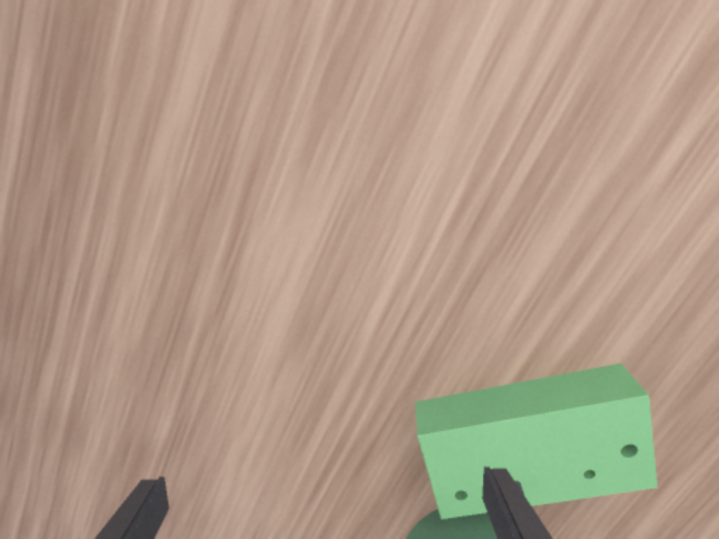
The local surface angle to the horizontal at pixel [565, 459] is 0°.
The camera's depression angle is 70°.
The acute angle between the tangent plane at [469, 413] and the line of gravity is 0°.
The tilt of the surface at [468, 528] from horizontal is 90°.
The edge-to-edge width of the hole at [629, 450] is 0.007 m.
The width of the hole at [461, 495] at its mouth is 0.006 m.
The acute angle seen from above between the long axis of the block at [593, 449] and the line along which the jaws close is 15°.
